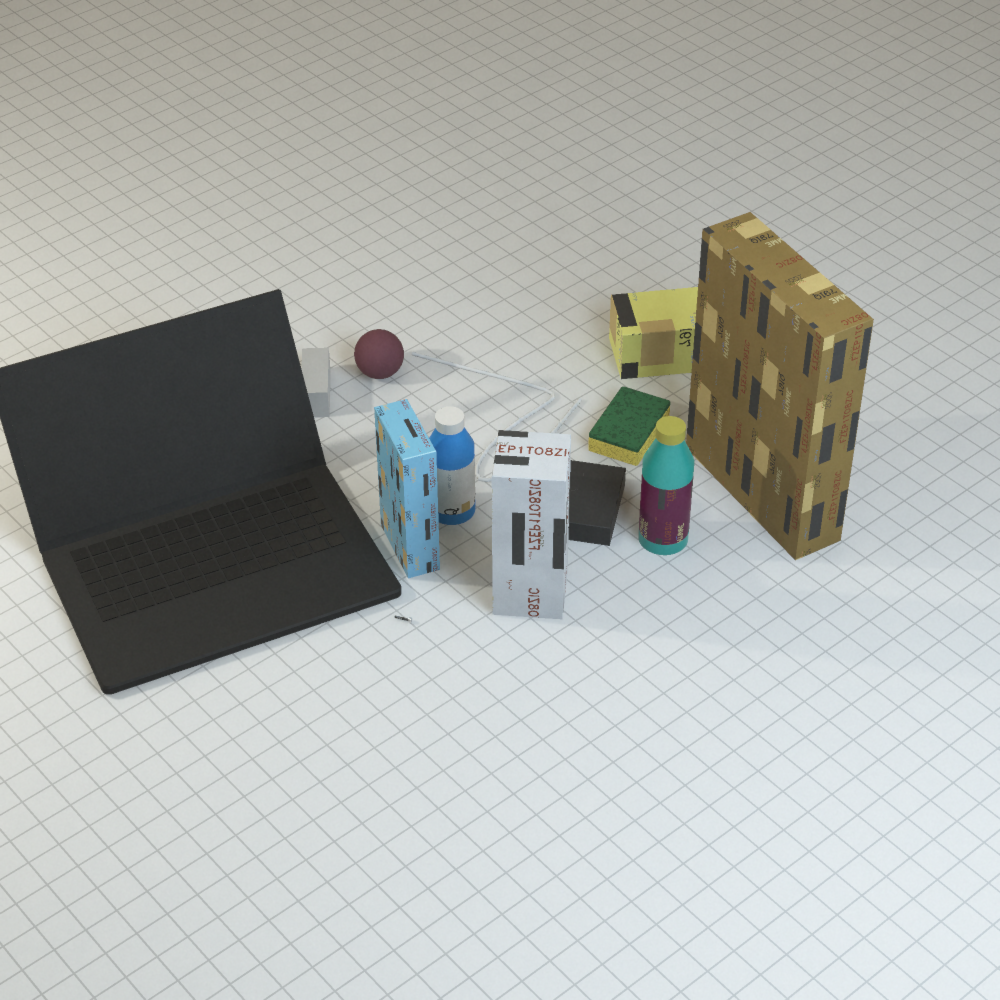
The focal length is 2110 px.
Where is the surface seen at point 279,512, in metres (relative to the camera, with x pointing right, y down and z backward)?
(-0.233, 0.013, -2.227)

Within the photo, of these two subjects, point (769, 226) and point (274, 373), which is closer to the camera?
point (274, 373)

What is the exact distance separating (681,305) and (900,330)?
0.895 feet

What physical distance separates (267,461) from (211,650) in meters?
0.262

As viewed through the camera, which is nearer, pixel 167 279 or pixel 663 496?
pixel 663 496

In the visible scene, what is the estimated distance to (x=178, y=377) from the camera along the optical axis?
2.211 meters

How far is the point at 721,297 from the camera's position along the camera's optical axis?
213.3 centimetres

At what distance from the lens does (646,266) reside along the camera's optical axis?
8.410 ft

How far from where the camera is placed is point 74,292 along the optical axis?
8.296 ft

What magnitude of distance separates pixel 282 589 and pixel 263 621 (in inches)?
1.87

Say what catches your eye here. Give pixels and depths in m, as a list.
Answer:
- block (317, 379): 2.351 m
- bottle (666, 490): 2.134 m

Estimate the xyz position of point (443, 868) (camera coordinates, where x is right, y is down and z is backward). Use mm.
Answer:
(-51, 333, -1902)

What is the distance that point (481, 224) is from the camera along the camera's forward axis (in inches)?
103.47

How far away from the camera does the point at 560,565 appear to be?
6.812ft

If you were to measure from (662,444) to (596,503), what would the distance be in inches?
5.25

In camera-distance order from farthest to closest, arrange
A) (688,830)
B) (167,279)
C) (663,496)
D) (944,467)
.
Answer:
(167,279)
(944,467)
(663,496)
(688,830)

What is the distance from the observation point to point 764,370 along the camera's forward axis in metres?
2.108

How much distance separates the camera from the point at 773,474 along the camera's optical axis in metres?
2.166
